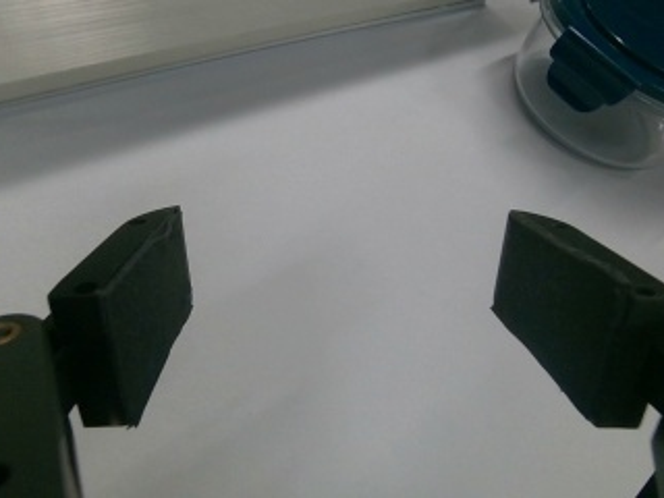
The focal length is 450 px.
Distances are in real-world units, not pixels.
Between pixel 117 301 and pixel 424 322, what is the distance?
0.162m

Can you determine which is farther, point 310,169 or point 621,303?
point 310,169

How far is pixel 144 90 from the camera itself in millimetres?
235

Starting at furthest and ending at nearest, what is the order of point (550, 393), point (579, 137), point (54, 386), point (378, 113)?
point (579, 137), point (378, 113), point (550, 393), point (54, 386)

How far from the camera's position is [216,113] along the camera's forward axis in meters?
0.242

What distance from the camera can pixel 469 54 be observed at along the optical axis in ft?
1.121

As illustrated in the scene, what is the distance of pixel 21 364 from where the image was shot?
61 millimetres

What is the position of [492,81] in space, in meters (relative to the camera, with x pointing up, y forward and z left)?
(0.122, 0.332, -0.117)

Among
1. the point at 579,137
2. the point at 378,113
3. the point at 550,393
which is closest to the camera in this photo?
the point at 550,393

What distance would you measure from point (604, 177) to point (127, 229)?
32.0 cm

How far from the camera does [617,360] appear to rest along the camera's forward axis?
0.078 m

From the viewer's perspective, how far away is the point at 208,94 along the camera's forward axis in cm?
24.7

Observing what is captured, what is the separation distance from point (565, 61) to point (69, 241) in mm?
278

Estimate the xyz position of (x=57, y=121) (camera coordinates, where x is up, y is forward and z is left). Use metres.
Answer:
(0.061, 0.210, 0.132)

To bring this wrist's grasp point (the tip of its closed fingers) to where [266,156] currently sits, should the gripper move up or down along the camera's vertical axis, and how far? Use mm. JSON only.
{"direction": "up", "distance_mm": 44}

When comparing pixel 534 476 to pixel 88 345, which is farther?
pixel 534 476

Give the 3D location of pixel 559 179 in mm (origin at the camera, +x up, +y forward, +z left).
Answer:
(45, 296, -146)

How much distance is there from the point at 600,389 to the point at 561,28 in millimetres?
252

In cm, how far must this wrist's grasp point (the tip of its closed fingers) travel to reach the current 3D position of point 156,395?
10.3

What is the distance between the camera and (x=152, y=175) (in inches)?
8.28

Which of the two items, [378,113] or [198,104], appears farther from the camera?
[378,113]

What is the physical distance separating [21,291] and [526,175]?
0.278m

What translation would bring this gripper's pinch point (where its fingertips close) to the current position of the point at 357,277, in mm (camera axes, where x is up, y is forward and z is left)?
(-18, 106, -12)

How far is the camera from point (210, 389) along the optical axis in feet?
0.556

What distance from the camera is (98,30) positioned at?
23.0 centimetres

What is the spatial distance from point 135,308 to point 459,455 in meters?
0.155

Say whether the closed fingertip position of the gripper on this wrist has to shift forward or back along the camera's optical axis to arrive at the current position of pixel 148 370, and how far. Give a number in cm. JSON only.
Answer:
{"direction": "back", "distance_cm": 2.4}
